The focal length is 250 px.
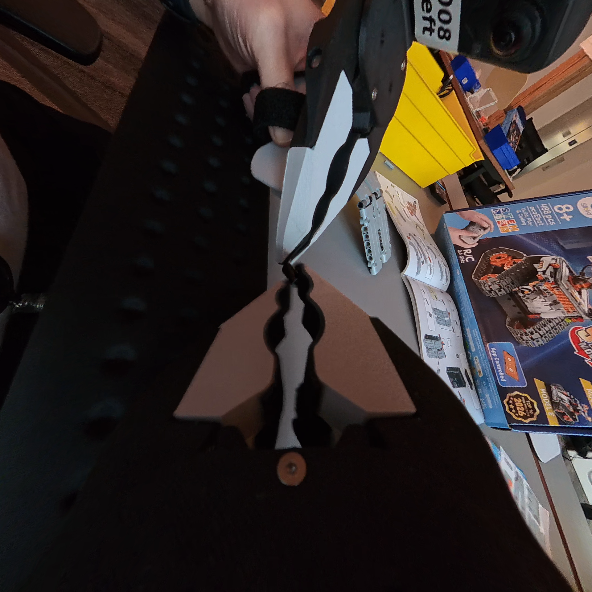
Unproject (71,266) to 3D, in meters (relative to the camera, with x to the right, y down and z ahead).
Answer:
(-0.093, -0.012, 0.103)

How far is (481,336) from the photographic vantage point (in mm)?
323

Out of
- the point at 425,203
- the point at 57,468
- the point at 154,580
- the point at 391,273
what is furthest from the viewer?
the point at 425,203

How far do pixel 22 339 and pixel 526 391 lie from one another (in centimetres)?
45.5

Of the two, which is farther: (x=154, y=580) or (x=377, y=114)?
(x=377, y=114)

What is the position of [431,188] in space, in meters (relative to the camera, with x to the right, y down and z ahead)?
(0.292, -0.232, 0.536)

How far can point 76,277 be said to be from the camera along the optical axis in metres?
0.102

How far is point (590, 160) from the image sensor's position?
15.233 ft

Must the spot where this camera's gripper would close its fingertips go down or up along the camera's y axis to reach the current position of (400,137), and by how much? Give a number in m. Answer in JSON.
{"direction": "up", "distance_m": 0.240}

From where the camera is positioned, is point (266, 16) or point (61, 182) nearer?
point (266, 16)

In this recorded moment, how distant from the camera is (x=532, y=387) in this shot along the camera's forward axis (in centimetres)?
28.5

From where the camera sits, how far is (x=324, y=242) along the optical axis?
0.809ft

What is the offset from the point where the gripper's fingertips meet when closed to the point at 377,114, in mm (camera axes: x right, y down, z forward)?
(54, -104, 7)

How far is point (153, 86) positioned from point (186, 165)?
0.189 ft

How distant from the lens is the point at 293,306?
19.4 cm

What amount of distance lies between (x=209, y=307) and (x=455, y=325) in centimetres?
36.2

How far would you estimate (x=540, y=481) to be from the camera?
0.371 meters

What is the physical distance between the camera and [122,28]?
106.6 centimetres

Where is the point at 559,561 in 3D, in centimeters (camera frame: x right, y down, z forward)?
(34.3, 34.5, 32.3)

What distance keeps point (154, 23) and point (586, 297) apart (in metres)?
1.888

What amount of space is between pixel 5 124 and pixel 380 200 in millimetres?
350

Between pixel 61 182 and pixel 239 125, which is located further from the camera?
pixel 61 182

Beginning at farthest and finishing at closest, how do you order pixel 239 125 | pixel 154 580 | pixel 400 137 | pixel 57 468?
1. pixel 400 137
2. pixel 239 125
3. pixel 57 468
4. pixel 154 580

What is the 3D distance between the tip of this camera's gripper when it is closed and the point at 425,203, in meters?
0.451

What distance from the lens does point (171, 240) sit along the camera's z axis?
0.429ft

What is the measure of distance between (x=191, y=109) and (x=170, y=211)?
86 mm

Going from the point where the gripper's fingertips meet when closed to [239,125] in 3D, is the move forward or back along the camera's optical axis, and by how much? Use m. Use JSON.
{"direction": "forward", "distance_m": 0.041}
